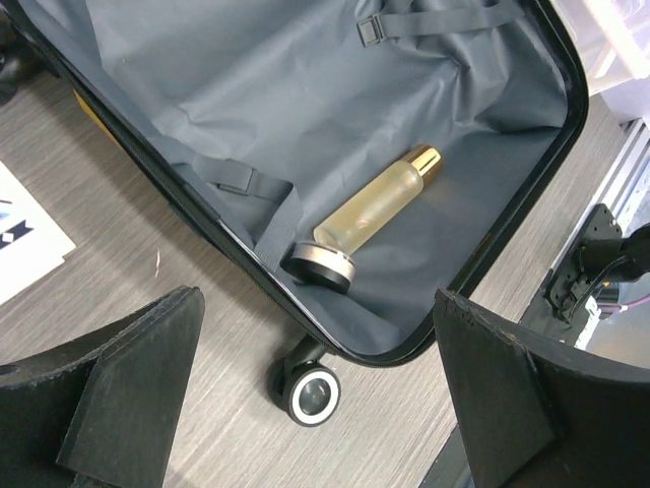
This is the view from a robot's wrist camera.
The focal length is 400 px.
### If the bottle located at (367, 212) were spun around to face directly away from the luggage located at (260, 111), which side of the picture would it be facing, left or right?
Right.

### If the robot clears objects from left to right in the image, which does it pick first, the bottle located at (367, 212) or the luggage?
The luggage.

